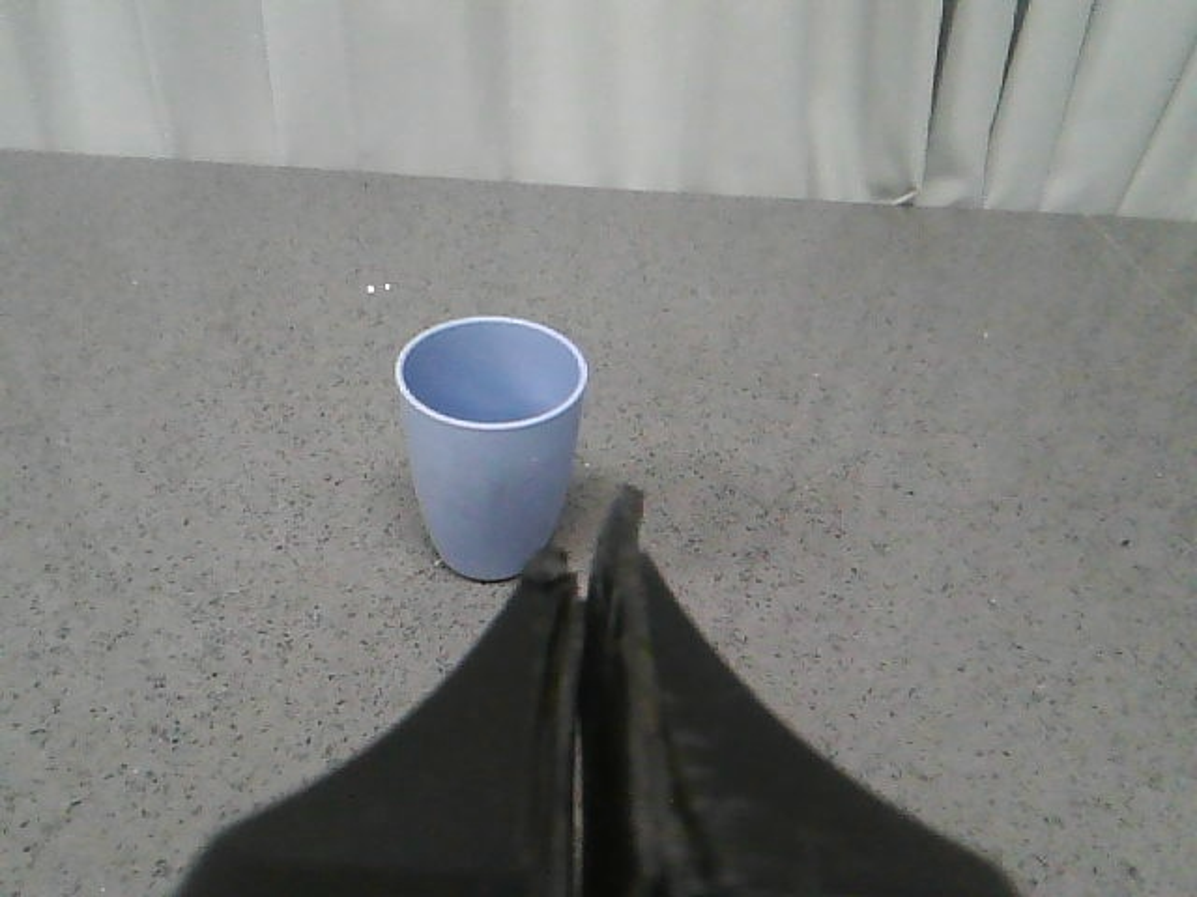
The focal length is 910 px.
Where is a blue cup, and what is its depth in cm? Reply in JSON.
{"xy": [492, 387], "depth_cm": 42.9}
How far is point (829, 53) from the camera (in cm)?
70.0
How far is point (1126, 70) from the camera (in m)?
0.71
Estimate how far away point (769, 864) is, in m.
0.06
